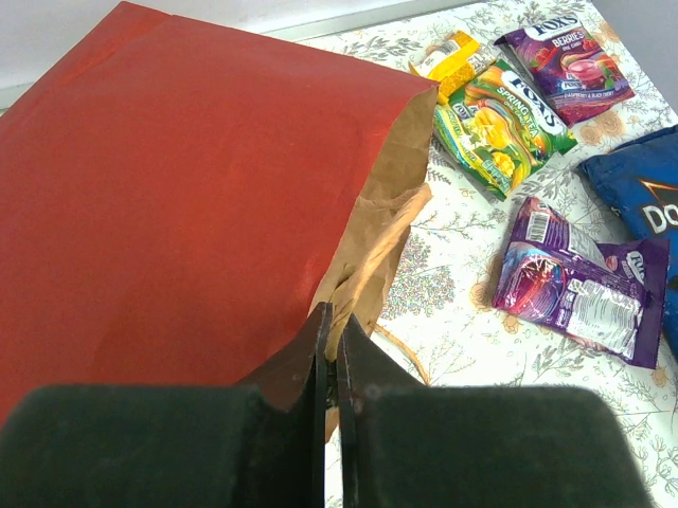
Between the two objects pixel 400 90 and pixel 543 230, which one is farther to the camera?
pixel 543 230

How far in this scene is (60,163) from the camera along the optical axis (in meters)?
0.185

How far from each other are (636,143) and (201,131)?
55.0cm

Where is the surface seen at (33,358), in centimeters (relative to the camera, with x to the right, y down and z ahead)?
(-11.4, 3.6, 15.0)

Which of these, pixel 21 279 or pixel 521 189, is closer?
pixel 21 279

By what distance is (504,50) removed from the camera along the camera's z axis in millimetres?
534

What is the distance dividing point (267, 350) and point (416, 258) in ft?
0.941

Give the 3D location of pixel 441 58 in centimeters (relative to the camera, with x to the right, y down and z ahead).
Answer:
(11.5, -23.6, 47.7)

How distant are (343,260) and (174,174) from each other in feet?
0.283

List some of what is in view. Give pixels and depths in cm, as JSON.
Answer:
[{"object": "green-yellow packet", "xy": [503, 116], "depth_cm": 45.5}]

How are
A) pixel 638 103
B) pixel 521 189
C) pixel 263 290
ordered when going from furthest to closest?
pixel 638 103
pixel 521 189
pixel 263 290

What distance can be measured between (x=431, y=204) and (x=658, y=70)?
0.449m

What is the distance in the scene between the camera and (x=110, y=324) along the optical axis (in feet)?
0.498

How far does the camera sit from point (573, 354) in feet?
1.360

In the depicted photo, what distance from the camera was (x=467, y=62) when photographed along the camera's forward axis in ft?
1.598

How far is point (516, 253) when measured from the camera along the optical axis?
41.3cm

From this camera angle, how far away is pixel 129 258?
0.162m

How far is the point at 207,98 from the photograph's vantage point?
0.200 metres
